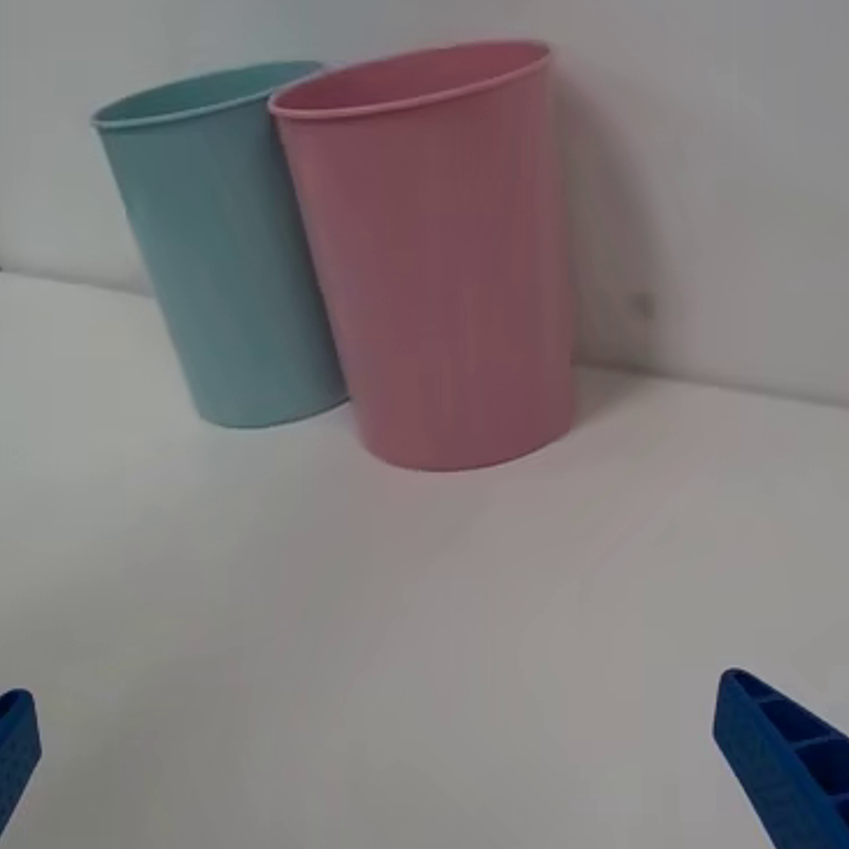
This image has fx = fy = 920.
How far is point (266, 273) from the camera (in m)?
0.598
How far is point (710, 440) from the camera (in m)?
0.537
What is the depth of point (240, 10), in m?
0.688
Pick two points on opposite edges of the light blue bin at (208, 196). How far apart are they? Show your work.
True size ~ 26.4 cm
Opposite edges: (201, 78), (282, 420)
Apparent size = sqrt((282 - 201)**2 + (420 - 78)**2) = 351 px
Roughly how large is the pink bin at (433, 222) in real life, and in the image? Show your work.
True size ~ 26.5 cm
Opposite edges: (407, 55), (470, 467)
Apparent size = sqrt((470 - 407)**2 + (467 - 55)**2) = 417 px
